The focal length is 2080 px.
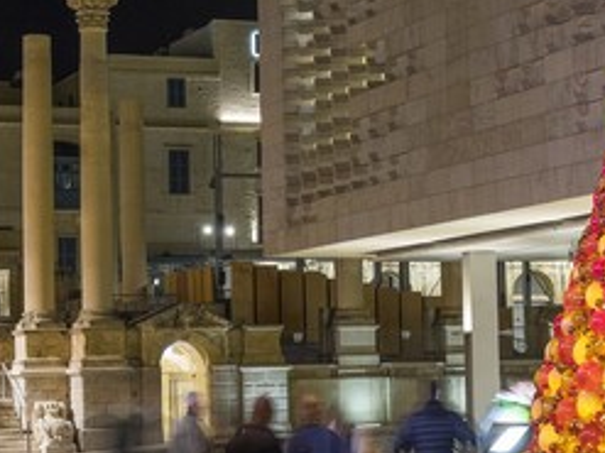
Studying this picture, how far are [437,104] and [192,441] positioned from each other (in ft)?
68.6

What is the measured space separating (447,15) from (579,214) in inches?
178

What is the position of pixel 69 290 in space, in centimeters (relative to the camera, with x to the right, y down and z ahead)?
(-817, 224, 7341)

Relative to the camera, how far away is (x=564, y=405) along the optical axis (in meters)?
19.0

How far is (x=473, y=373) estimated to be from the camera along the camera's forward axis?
1709 inches

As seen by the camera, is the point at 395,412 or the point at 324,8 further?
the point at 395,412

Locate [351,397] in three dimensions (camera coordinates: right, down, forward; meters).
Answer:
(1.30, 4.55, 55.18)

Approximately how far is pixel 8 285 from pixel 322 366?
62.4 feet

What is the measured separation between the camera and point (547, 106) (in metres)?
34.3

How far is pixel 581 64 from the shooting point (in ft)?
109

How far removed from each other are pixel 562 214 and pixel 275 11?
10.5 meters

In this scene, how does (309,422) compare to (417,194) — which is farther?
(417,194)

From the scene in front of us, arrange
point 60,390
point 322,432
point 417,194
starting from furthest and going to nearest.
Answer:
1. point 60,390
2. point 417,194
3. point 322,432

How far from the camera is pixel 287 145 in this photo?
44152 mm

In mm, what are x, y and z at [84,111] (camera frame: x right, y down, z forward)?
(-5409, -2858, 51925)

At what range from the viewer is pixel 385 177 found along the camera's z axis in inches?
1586

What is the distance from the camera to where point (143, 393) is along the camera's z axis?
2087 inches

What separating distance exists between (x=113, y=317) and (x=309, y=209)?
10.5m

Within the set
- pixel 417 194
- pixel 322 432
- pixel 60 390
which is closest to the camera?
pixel 322 432

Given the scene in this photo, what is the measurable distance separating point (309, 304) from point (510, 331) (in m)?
8.62

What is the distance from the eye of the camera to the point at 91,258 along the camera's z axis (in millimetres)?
52267

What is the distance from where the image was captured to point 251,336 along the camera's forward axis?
55.1m

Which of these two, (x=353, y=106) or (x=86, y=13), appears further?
(x=86, y=13)
